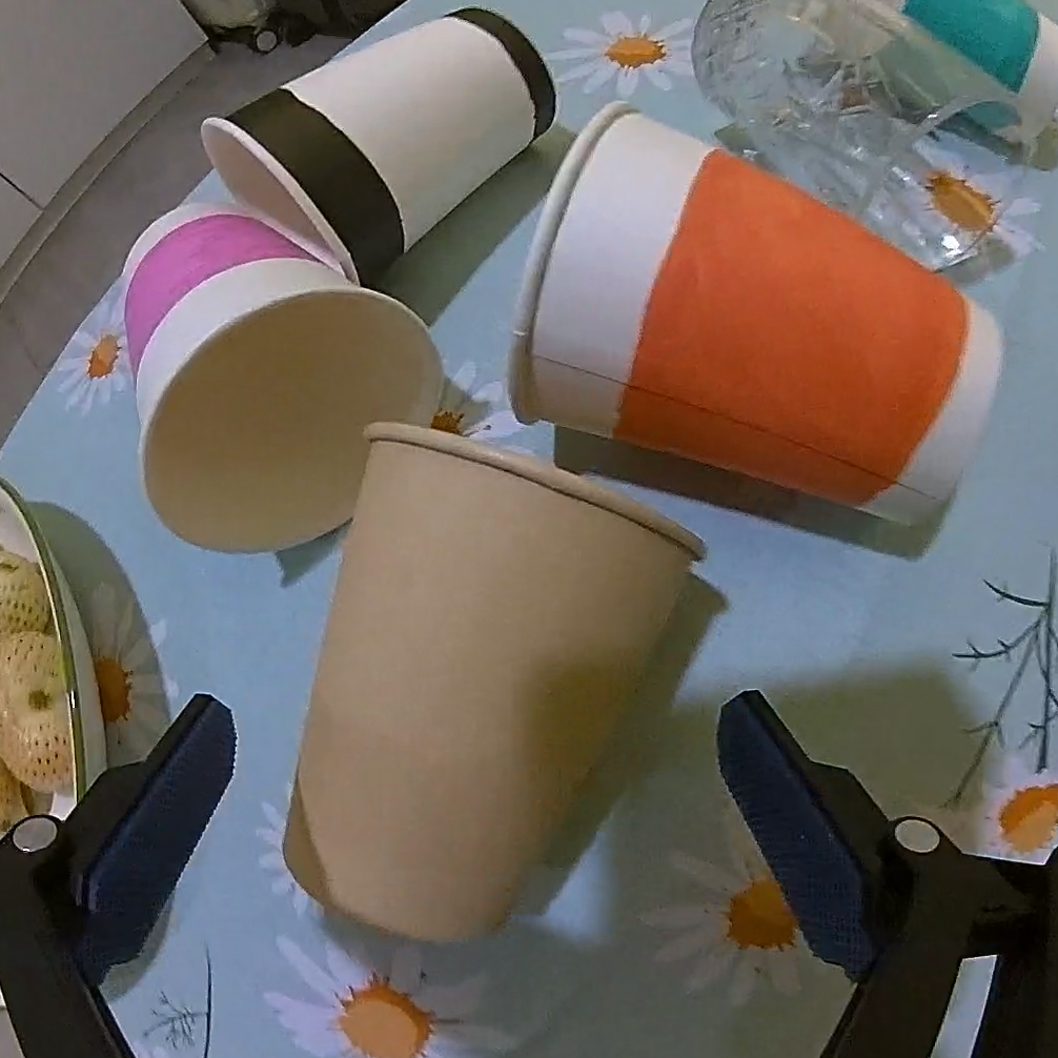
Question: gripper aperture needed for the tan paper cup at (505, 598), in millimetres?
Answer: Maybe 53 mm.

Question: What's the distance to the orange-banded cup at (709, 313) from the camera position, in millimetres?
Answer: Roughly 105 mm.

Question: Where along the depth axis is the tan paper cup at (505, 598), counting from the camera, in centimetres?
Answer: 9.7 cm.

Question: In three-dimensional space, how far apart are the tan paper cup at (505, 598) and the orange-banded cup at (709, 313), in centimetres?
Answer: About 6.1 cm apart.

